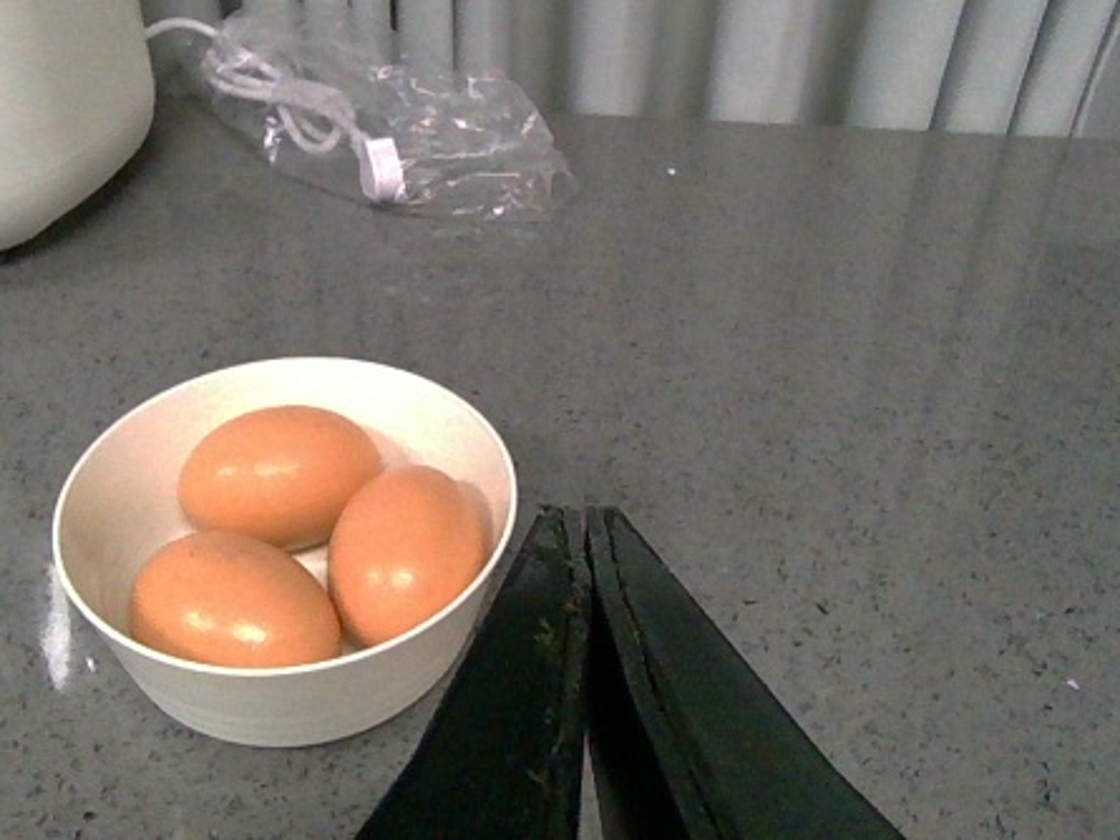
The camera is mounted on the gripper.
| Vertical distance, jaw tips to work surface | 0.152 meters |
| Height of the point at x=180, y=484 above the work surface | 0.028 meters |
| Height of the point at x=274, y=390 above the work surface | 0.042 meters |
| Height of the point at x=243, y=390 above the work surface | 0.044 meters |
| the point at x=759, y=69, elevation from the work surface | 0.032 meters |
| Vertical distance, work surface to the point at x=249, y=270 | 0.000 meters |
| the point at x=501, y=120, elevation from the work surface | 0.040 meters |
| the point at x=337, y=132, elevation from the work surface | 0.029 meters |
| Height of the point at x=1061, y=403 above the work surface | 0.000 meters |
